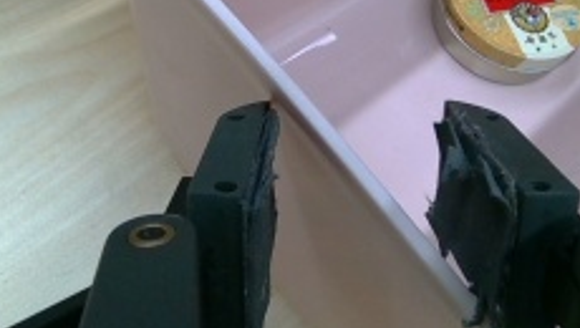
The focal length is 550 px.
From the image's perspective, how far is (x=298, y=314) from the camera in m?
0.20

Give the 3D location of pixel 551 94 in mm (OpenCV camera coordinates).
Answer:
(123, -33, 251)

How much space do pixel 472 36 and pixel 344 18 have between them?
5.9 cm

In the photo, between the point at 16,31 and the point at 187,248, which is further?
the point at 16,31

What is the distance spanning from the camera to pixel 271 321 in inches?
7.93

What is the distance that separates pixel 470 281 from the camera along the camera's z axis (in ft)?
0.29

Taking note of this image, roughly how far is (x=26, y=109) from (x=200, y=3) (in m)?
0.15

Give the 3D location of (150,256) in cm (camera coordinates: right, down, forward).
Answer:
(-1.7, 1.1, 6.7)

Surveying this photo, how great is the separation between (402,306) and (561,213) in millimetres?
42

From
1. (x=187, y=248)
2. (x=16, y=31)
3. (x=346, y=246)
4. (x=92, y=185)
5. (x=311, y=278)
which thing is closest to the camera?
(x=187, y=248)

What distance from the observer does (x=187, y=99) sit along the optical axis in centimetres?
16.8

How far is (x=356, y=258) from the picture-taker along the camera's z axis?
0.373 ft

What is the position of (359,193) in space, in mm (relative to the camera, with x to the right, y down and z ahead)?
(12, 5, 92)

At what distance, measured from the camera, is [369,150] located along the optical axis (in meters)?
0.23

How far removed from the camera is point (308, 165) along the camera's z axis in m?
0.10

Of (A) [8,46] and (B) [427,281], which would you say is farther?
(A) [8,46]

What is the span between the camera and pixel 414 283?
0.10 metres

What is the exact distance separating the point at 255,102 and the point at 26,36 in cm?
16.7

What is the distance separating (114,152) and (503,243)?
6.82 inches

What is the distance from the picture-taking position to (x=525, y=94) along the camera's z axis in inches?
9.82

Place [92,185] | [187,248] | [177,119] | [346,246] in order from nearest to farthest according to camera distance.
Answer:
1. [187,248]
2. [346,246]
3. [177,119]
4. [92,185]

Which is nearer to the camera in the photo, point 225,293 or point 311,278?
point 225,293

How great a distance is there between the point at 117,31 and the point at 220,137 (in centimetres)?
17.2
